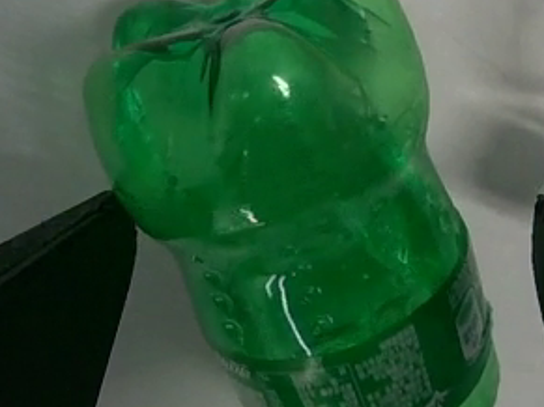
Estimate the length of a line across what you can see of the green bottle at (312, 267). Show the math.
Actual size: about 5.5 cm
Edge pixels: (198, 316), (454, 207)
Size in pixels = sqrt((454 - 198)^2 + (316 - 207)^2) = 278 px
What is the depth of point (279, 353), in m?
0.14
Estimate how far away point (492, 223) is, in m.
0.21
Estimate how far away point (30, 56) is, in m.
0.15
